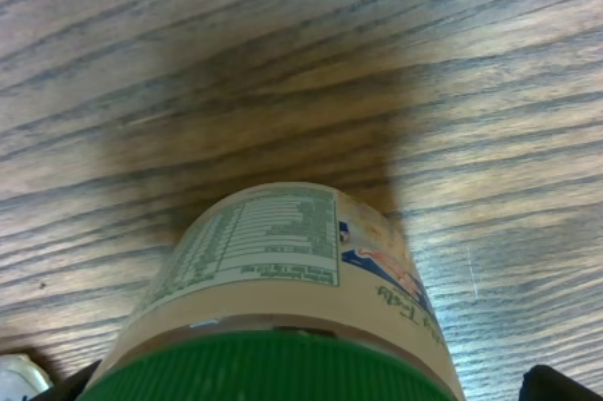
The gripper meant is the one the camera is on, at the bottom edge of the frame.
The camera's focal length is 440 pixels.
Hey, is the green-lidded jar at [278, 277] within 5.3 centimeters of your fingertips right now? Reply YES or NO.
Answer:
YES
